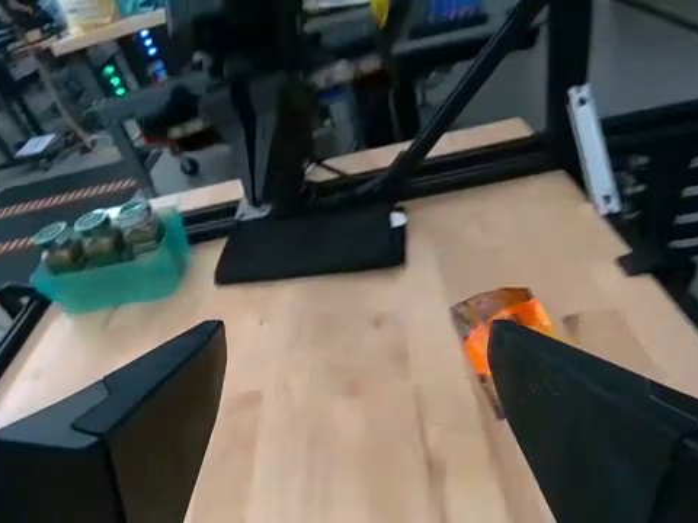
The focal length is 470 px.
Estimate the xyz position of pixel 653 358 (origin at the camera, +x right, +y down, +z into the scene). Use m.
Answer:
(0.241, 0.077, 0.392)

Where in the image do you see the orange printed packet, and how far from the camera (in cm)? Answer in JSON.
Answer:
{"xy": [534, 314], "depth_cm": 43.7}

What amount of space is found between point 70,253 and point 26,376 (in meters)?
0.16

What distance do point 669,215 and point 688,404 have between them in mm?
732

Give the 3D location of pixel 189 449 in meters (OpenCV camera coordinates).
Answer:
(-0.029, 0.034, 0.083)

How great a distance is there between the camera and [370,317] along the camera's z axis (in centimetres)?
49.4

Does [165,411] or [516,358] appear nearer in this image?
[165,411]

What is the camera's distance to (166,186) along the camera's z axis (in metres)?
2.94

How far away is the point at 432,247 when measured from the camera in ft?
1.85

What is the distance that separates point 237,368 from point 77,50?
7.591 ft

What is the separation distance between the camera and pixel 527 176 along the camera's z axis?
25.29 inches

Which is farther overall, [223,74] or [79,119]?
[79,119]

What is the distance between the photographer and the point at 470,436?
1.210 ft

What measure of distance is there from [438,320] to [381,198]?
0.777 feet

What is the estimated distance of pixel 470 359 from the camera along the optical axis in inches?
16.78

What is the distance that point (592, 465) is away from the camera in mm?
76

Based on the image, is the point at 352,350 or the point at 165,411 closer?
the point at 165,411

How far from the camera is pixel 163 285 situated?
0.59m
